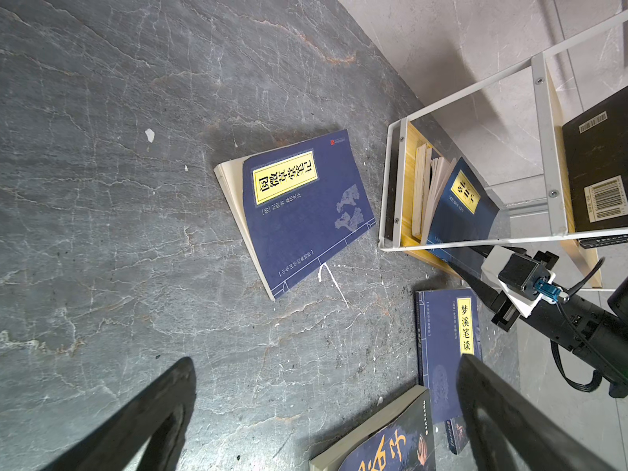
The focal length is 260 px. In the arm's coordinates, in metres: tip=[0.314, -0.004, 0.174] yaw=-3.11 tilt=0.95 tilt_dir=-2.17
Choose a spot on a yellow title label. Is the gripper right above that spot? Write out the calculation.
Yellow title label: at (285, 175)
Going straight down, the gripper lands at: (195, 332)
Offset right in the image ~ 0.063 m
Offset up in the image ~ 0.139 m
Image right, in the arm's axes = (cos(yaw), sin(yaw)) = (cos(-3.11), sin(-3.11)) = (-1.000, -0.032)
Image up, in the arm's axes = (-sin(yaw), cos(yaw)) = (0.032, -1.000)
Move = offset right * image right + offset up * image up = 0.063 * (-1.000, -0.032) + 0.139 * (0.032, -1.000) = (-0.059, -0.141) m
Goal = tip + move = (0.314, -0.004) + (-0.059, -0.141) = (0.255, -0.145) m
Length of the move = sqrt((-0.059)**2 + (-0.141)**2) = 0.153 m
Lined up (within 0.02 m)? 0.153 >= 0.02, so no
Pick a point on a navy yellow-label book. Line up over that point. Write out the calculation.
Navy yellow-label book: at (308, 211)
Going straight down, the gripper lands at: (195, 332)
Offset right in the image ~ 0.103 m
Offset up in the image ~ 0.113 m
Image right, in the arm's axes = (cos(yaw), sin(yaw)) = (cos(-3.11), sin(-3.11)) = (-1.000, -0.032)
Image up, in the arm's axes = (-sin(yaw), cos(yaw)) = (0.032, -1.000)
Move = offset right * image right + offset up * image up = 0.103 * (-1.000, -0.032) + 0.113 * (0.032, -1.000) = (-0.099, -0.116) m
Goal = tip + move = (0.314, -0.004) + (-0.099, -0.116) = (0.215, -0.120) m
Length of the move = sqrt((-0.099)**2 + (-0.116)**2) = 0.153 m
Lined up to begin with (within 0.02 m)? 0.153 >= 0.02, so no
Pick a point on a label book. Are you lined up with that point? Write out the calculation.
Label book: at (389, 444)
Going straight down, the gripper lands at: (195, 332)
Offset right in the image ~ 0.231 m
Offset up in the image ~ -0.136 m
Image right, in the arm's axes = (cos(yaw), sin(yaw)) = (cos(-3.11), sin(-3.11)) = (-1.000, -0.032)
Image up, in the arm's axes = (-sin(yaw), cos(yaw)) = (0.032, -1.000)
Move = offset right * image right + offset up * image up = 0.231 * (-1.000, -0.032) + (-0.136) * (0.032, -1.000) = (-0.235, 0.129) m
Goal = tip + move = (0.314, -0.004) + (-0.235, 0.129) = (0.079, 0.125) m
Length of the move = sqrt((-0.235)**2 + 0.129**2) = 0.268 m
Lined up (within 0.02 m)? 0.268 >= 0.02, so no
